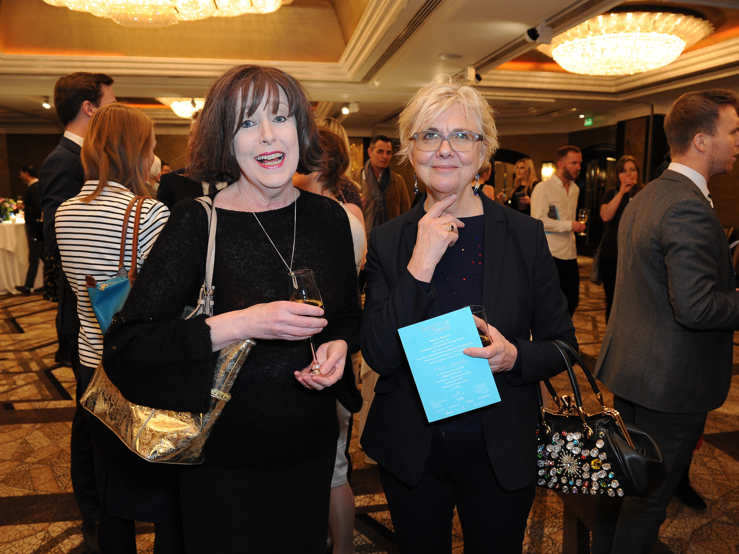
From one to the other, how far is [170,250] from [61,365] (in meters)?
4.53

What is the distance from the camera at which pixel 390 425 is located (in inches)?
54.9

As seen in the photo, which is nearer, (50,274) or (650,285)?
(650,285)

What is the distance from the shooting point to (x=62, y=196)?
8.03 feet

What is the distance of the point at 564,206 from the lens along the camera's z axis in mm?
4984

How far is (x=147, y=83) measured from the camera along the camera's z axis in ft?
28.6

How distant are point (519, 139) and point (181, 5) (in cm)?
1054

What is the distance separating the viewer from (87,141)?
6.63 ft

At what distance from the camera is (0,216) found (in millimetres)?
8860

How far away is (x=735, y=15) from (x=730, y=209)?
358 cm

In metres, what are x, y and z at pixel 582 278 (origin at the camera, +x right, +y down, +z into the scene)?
(3.96, 0.03, 9.59)

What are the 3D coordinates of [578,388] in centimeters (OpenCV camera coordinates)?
(56, 30, 140)

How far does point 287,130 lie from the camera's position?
1293mm

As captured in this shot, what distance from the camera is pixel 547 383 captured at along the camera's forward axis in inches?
54.6

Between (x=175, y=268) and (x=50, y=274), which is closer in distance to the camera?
(x=175, y=268)

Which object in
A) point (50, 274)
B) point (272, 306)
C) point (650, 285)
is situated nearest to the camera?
point (272, 306)

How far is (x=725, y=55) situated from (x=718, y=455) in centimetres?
632

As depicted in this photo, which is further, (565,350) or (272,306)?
(565,350)

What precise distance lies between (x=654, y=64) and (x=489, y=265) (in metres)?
6.84

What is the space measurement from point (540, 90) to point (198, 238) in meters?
9.43

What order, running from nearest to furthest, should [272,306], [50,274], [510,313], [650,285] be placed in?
[272,306]
[510,313]
[650,285]
[50,274]

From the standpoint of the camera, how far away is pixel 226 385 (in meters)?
1.19

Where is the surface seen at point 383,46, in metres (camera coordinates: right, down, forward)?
(0.19, -2.91, 6.61)
